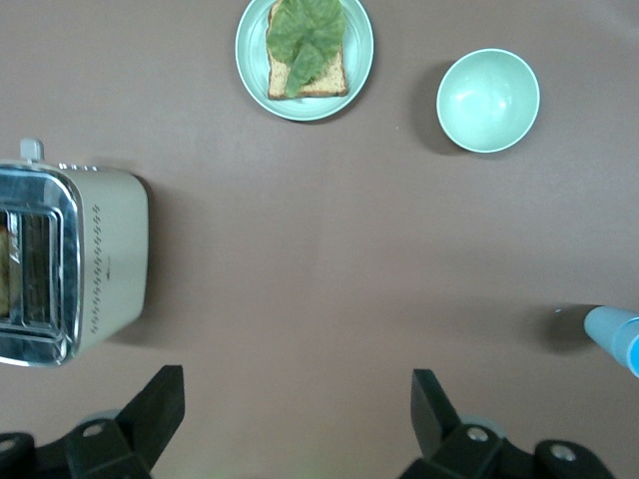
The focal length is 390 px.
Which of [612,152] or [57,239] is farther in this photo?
[612,152]

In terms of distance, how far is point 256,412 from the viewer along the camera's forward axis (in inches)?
26.06

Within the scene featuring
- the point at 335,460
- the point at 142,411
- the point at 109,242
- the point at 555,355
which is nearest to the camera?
the point at 142,411

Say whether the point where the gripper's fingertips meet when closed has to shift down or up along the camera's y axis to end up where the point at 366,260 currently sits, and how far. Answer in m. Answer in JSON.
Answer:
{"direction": "up", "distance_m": 0.035}

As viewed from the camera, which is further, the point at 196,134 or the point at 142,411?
the point at 196,134

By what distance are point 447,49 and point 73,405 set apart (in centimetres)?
85.6

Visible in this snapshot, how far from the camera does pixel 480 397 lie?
632mm

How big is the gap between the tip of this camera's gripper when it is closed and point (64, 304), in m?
0.427

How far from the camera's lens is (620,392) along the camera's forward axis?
0.615 metres

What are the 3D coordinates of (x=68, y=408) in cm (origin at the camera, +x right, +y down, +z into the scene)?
(-45.4, 29.4, 68.4)

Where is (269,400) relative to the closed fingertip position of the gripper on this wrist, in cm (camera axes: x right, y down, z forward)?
(-8.1, 20.5, 49.3)

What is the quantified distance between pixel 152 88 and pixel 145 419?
0.597 meters

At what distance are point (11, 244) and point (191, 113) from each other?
0.977 ft

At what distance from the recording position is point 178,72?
588mm

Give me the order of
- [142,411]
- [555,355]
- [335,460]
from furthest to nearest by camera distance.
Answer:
[335,460], [555,355], [142,411]

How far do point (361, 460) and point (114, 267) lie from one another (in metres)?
0.509

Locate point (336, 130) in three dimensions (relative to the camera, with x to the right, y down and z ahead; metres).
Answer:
(0.022, -0.172, 0.585)

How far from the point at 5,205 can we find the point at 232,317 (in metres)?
0.337

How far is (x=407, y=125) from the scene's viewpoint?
1.895ft

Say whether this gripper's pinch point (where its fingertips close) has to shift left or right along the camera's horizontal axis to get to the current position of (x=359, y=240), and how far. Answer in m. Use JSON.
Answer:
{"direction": "right", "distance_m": 0.069}

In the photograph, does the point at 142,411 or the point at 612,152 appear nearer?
the point at 142,411

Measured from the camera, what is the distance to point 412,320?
24.43 inches

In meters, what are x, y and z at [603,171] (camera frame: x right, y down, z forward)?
(0.416, -0.108, 0.568)

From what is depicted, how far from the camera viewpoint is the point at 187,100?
0.593m

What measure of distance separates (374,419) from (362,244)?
0.299 m

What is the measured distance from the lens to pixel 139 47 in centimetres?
58.6

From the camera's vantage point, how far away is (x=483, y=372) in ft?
2.051
